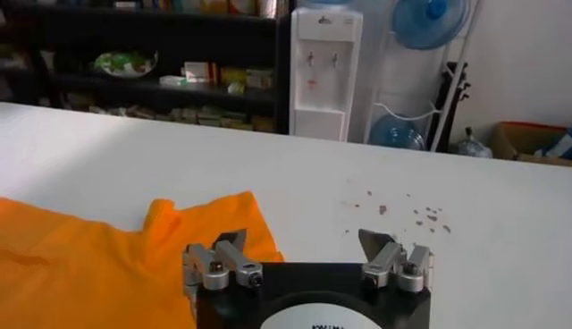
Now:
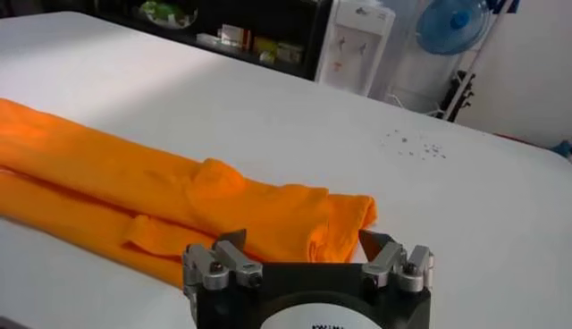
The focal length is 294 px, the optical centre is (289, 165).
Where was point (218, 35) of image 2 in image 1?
[182, 74]
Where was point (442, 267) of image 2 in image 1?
out of view
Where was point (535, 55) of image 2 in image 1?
[531, 29]
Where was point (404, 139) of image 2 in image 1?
[383, 208]
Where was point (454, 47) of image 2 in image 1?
[436, 39]
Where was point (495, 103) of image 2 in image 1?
[496, 88]
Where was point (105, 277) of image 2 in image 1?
out of view
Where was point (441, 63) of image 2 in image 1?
[427, 56]
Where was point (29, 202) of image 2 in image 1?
out of view
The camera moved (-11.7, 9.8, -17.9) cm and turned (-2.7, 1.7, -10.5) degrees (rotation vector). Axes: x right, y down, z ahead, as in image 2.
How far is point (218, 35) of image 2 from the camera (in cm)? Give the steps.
Same point in image 1: (182, 74)
Lens distortion: small
With the camera's turn undone = (182, 74) rotated by (2.7, -1.7, 10.5) degrees = (190, 38)
Shift in x = 190 − 218 = -28 px
Pixels from centre = 190 − 289 = -99 px
Depth = (focal length × move right − pixels from centre × move ahead) ÷ shift = (294 × (-11.7) − (-99) × (-17.9)) ÷ (-28) = (-3439.8 − 1772.1) ÷ (-28) = -5211.9 ÷ (-28) = 186.1 cm
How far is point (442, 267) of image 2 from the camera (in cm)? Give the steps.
Same point in image 1: out of view, so can't triangulate
Depth by eye ≈ 30.8 cm
